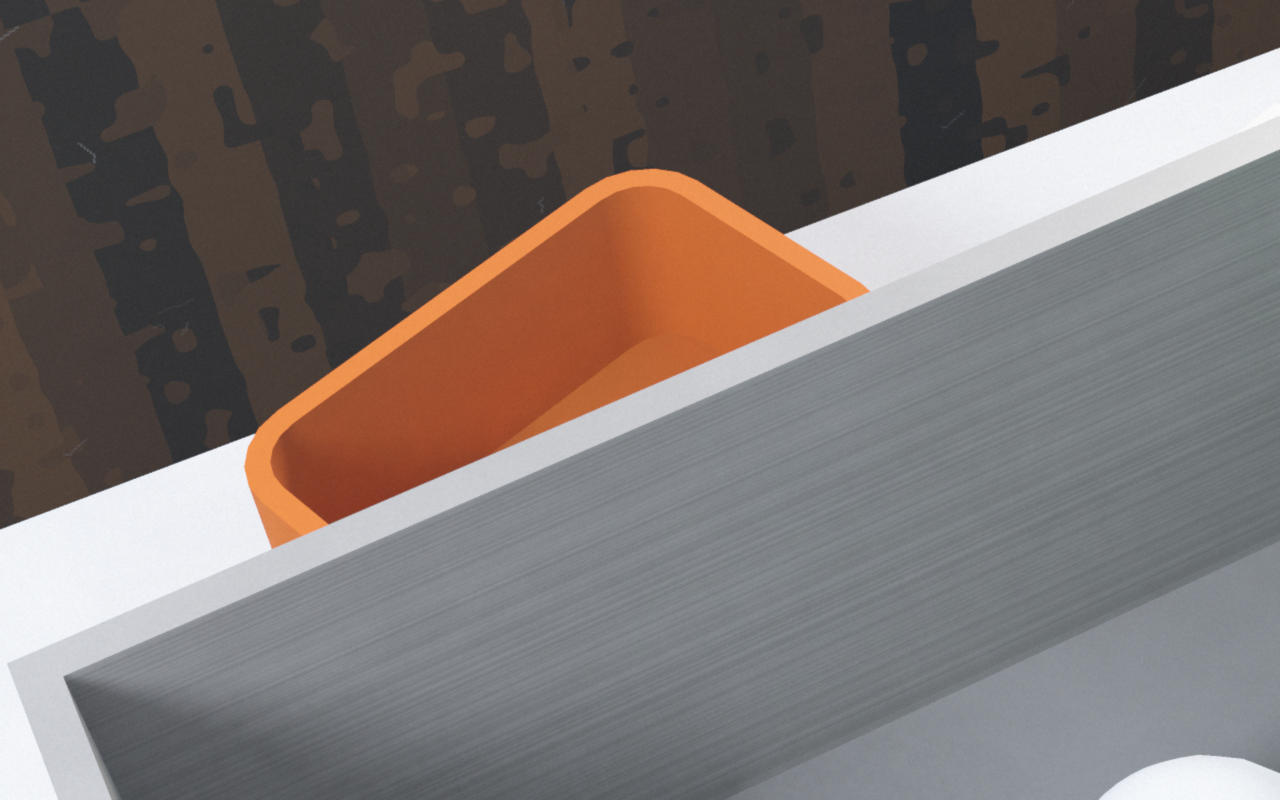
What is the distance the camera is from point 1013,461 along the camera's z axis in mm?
542

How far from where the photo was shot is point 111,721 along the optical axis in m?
0.480

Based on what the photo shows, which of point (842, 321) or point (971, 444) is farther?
point (971, 444)

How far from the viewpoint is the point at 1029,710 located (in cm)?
57.8

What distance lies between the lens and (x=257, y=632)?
48.1cm

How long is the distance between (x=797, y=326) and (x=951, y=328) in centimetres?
3.0

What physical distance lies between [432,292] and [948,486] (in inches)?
17.22

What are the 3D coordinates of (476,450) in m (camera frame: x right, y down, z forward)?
(-0.039, 0.012, 0.646)

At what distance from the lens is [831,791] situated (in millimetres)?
571

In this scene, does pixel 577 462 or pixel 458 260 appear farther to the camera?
pixel 458 260

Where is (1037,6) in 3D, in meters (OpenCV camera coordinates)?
(0.140, -0.139, 0.968)

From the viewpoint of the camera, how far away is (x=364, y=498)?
2.055 feet

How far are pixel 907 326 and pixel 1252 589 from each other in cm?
13.4

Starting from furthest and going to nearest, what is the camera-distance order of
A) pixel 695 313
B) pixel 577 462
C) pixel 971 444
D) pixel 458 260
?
pixel 458 260, pixel 695 313, pixel 971 444, pixel 577 462

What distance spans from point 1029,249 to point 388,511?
12.8cm

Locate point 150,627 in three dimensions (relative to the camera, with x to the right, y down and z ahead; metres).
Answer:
(-0.084, 0.039, 0.473)

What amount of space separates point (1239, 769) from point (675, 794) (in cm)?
12.2

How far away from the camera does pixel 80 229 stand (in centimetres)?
87.7

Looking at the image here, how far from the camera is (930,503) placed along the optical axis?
539 mm

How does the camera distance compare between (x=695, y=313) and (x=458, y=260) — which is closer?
(x=695, y=313)

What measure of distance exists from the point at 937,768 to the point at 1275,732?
0.070m

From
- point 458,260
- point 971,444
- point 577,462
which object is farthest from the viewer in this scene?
point 458,260

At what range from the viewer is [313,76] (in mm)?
872
